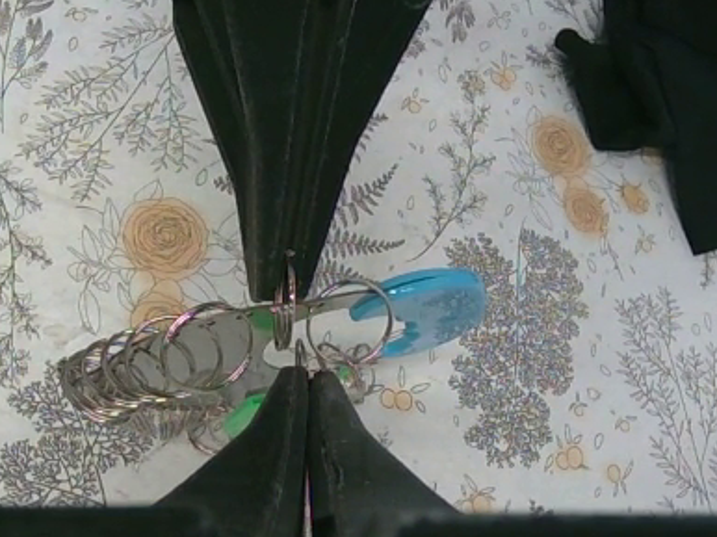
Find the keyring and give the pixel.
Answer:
(428, 300)

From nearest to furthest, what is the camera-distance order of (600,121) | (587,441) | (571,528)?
(571,528) < (587,441) < (600,121)

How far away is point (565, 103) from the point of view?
17.49 inches

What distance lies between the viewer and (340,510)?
7.7 cm

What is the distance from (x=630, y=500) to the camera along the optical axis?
36.9 centimetres

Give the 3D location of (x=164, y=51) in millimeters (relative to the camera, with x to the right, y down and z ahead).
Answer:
(-96, -107, 358)

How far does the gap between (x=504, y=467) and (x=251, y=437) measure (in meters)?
0.270

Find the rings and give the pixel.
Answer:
(149,368)

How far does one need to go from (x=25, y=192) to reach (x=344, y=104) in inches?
8.54

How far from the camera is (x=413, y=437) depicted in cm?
33.8

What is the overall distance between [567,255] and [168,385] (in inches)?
11.33

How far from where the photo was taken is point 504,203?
402 mm

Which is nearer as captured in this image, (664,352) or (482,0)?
(664,352)

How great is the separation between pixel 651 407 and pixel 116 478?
0.275 meters

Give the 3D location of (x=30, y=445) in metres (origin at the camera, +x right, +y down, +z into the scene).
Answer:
(-0.130, 0.070, 0.277)

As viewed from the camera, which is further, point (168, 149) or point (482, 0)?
point (482, 0)

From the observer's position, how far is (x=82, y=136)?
1.074 ft

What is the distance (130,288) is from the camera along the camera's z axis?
0.312 m

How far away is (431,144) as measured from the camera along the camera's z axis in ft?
1.306
